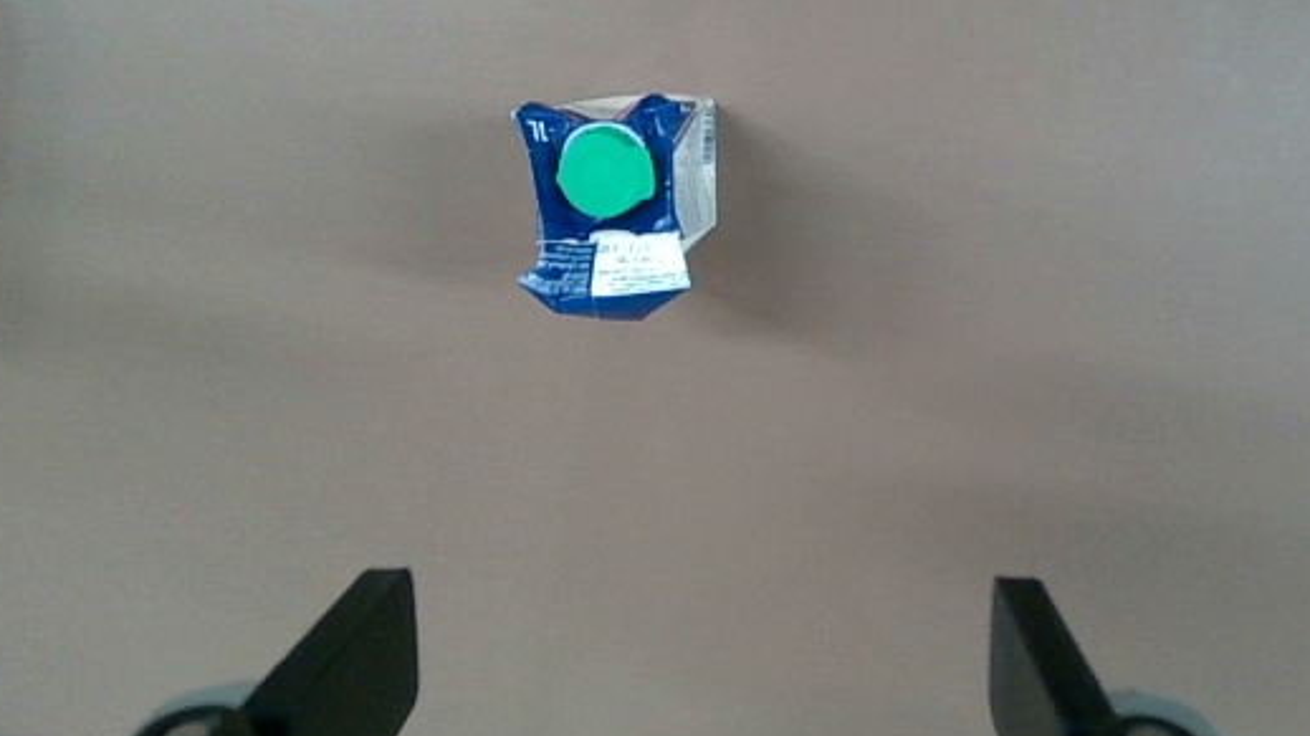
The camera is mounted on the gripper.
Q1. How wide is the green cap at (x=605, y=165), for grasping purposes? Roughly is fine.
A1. 3 centimeters

